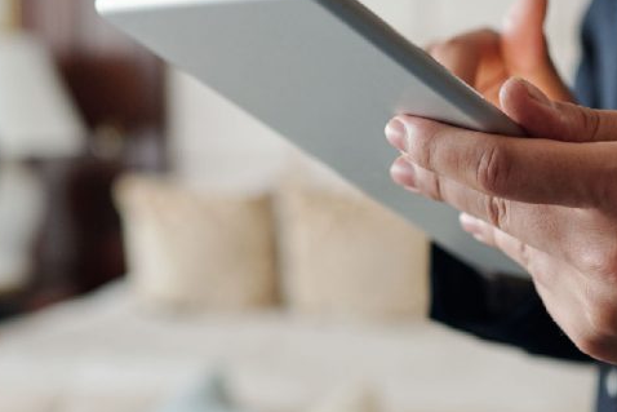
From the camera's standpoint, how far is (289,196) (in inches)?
139

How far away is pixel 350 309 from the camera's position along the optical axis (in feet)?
11.0

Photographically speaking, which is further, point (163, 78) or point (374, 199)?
point (163, 78)

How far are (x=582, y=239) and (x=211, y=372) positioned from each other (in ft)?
5.30

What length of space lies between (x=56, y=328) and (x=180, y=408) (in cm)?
142

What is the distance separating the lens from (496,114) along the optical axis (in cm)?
52

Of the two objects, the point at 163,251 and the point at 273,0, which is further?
the point at 163,251

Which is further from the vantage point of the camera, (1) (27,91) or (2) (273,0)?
(1) (27,91)

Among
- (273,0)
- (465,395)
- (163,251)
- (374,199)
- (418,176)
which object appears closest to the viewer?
(273,0)

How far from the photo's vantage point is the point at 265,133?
13.4 ft

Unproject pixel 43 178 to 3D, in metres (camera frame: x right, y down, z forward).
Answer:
(-1.01, -0.10, 4.38)

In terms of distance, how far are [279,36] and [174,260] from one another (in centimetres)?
307

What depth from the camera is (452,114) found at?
0.52 metres

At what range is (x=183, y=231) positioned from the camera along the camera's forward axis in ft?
11.7

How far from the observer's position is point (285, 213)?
354cm

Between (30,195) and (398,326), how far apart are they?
168 centimetres

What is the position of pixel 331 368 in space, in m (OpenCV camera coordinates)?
(0.05, 0.40, 2.90)

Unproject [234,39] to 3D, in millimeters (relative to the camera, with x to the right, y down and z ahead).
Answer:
(-35, -79, 547)

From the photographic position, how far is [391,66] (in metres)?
0.49

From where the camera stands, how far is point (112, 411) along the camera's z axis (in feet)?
7.36

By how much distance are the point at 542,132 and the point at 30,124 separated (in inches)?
141

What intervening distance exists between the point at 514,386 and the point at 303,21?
232 cm

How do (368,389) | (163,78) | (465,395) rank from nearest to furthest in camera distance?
(368,389) → (465,395) → (163,78)
